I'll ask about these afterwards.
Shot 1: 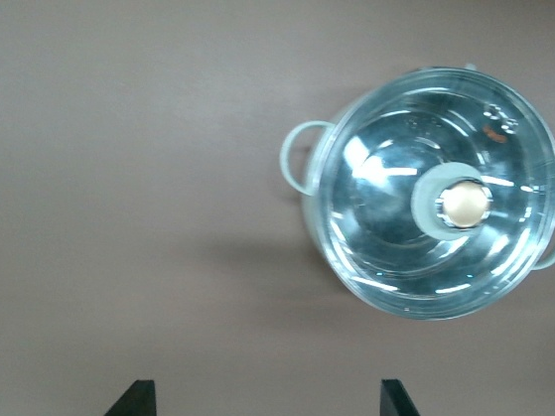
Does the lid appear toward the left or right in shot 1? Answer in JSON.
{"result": "right"}
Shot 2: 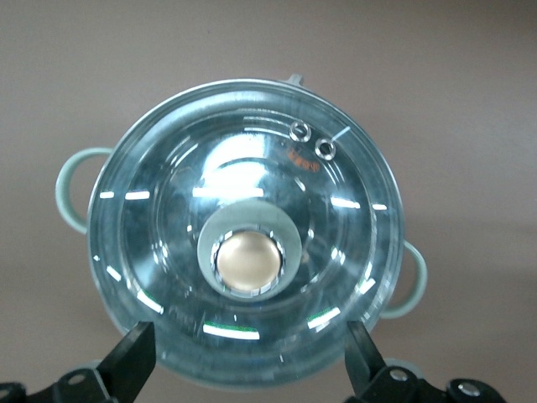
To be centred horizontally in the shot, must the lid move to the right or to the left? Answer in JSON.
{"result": "right"}
